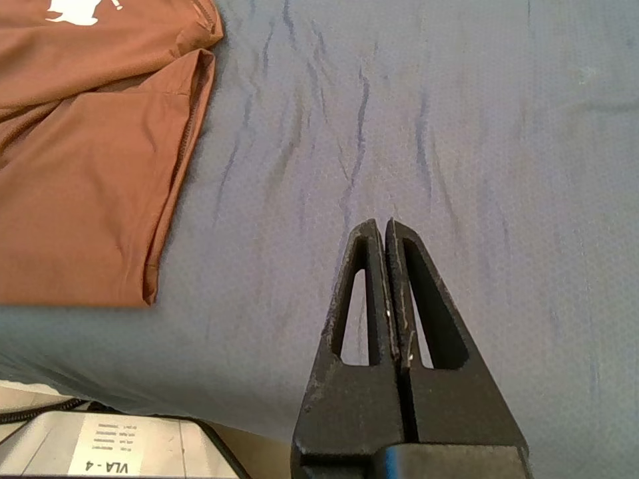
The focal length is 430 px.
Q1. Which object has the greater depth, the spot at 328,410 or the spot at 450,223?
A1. The spot at 450,223 is the more distant one.

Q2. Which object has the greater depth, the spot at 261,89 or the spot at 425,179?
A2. The spot at 261,89 is the more distant one.

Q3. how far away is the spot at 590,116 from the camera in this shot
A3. It's about 392 mm away.

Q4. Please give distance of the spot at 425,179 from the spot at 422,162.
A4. About 19 mm apart.

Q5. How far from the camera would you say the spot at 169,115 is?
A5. Approximately 437 mm.

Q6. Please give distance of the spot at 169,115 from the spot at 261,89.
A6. Straight line: 96 mm.

